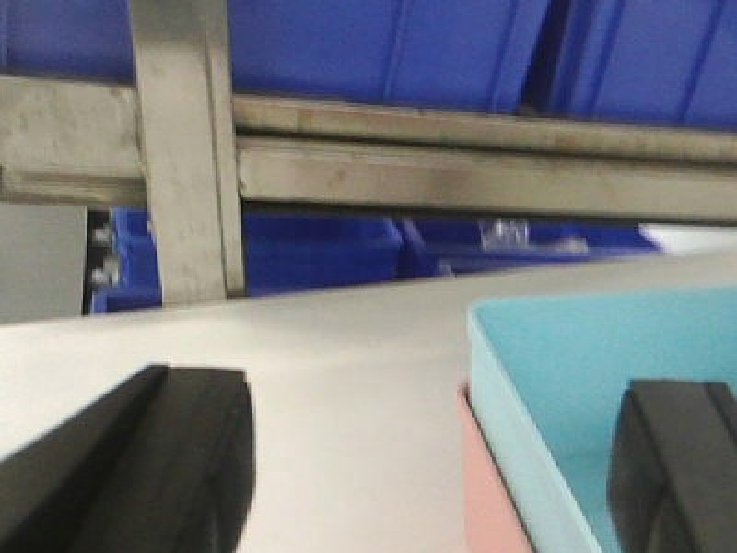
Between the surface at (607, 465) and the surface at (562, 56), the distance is 42.3 centimeters.
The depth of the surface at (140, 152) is 70.3 centimeters.
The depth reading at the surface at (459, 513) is 53.8 centimeters.
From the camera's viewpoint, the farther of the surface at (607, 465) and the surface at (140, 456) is the surface at (607, 465).
